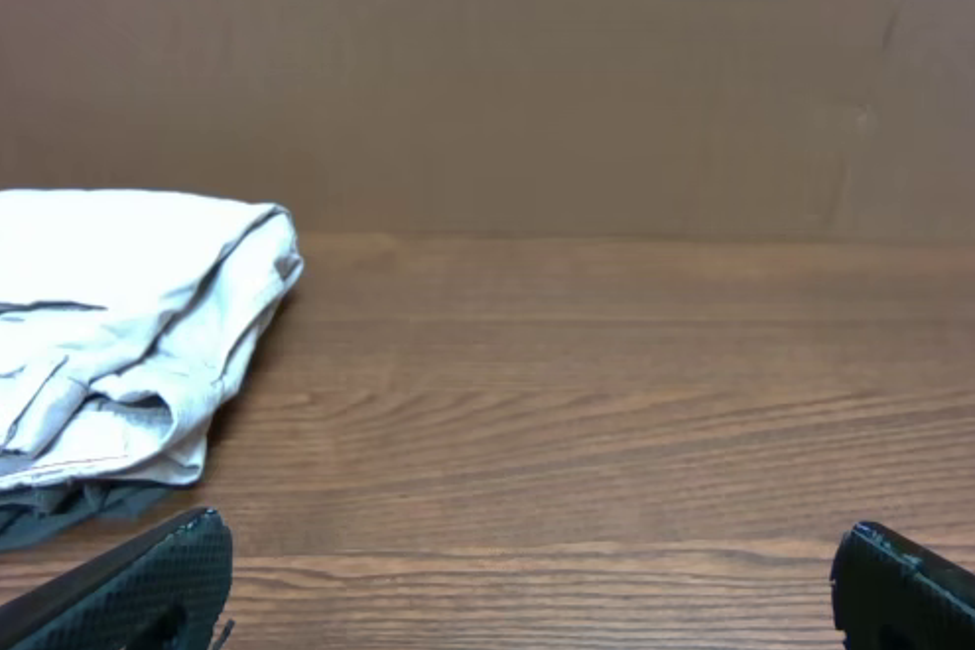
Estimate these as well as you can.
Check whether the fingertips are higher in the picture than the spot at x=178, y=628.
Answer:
Yes.
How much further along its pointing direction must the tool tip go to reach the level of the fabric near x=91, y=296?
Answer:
25.0 cm in the pointing direction.
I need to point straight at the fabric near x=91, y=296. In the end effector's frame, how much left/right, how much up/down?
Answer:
Move the gripper 24.7 cm to the left and 7.2 cm down.
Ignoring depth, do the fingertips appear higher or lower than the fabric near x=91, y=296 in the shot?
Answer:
In the shot, the fingertips appear lower than the fabric near x=91, y=296.
